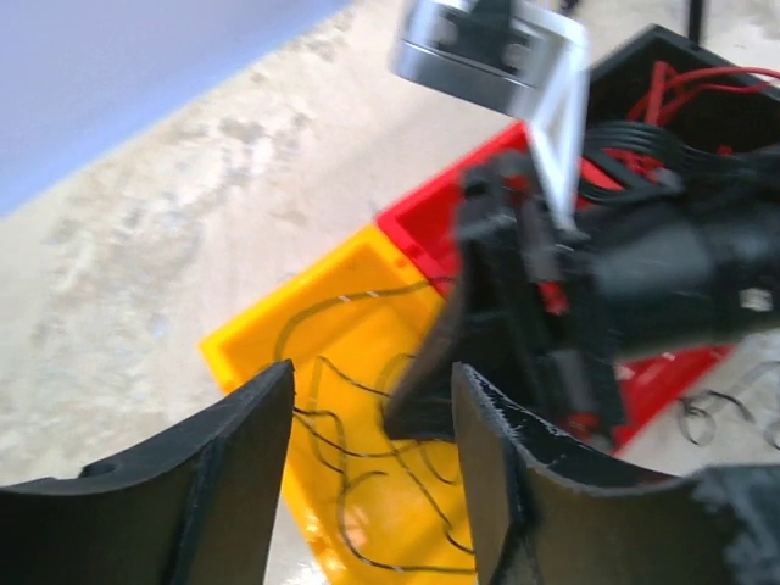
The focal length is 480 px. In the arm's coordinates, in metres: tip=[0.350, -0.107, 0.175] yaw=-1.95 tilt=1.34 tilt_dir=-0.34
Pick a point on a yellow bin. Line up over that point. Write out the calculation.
Yellow bin: pixel (378, 506)
Spot straight below the gripper: (398, 419)
Gap right in the picture ≈ -0.025 m
Gap up in the picture ≈ -0.025 m
Picture right, in the arm's axes = (cos(yaw), sin(yaw)) = (cos(-1.95), sin(-1.95)) = (-0.370, -0.929)
Picture up, in the arm's axes = (-sin(yaw), cos(yaw)) = (0.929, -0.370)
Move = gap right × picture right + gap up × picture up = -0.025 × (-0.370, -0.929) + (-0.025) × (0.929, -0.370) = (-0.014, 0.032) m
Target = tip + move = (0.350, -0.107) + (-0.014, 0.032) = (0.336, -0.075) m
Distance to move = √((-0.014)² + 0.032²) = 0.035 m
Lined up before moving (within 0.02 m)? 0.035 ≥ 0.02, so no
